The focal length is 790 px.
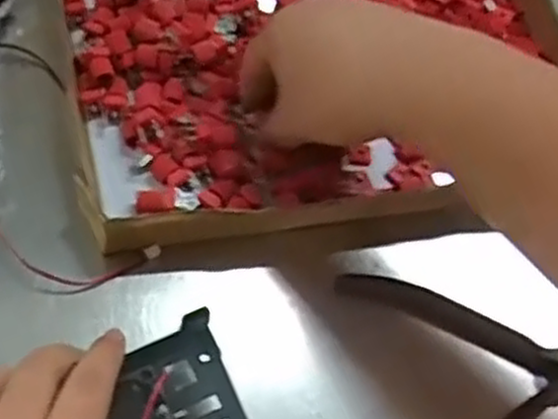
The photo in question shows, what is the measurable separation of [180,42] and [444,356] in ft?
0.777

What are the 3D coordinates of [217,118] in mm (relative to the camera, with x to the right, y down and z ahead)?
(-37, -54, 480)

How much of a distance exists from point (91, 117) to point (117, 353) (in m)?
0.172

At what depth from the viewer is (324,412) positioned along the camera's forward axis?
0.407m

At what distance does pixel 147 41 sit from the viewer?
48.8 centimetres

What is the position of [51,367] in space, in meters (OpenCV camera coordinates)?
(-0.103, 0.072, 0.348)

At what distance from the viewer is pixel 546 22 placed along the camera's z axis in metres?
0.559

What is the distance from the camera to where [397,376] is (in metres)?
0.455

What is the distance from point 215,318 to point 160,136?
0.116 m

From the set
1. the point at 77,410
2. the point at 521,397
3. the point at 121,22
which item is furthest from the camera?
the point at 121,22

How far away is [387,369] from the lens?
1.496 ft

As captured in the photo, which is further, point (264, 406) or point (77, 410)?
point (264, 406)

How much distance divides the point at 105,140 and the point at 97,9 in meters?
0.101

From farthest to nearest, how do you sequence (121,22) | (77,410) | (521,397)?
(121,22) → (521,397) → (77,410)

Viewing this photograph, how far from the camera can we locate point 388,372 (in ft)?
1.495

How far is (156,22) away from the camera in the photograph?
493 millimetres

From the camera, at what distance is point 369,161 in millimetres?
488

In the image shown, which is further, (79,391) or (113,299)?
(113,299)

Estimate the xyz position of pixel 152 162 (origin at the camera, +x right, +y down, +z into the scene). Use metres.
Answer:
(-0.073, -0.027, 0.457)

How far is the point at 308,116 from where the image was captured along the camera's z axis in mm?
422

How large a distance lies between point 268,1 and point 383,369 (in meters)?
0.242

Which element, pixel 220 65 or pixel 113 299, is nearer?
pixel 113 299

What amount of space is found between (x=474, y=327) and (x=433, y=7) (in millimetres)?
220
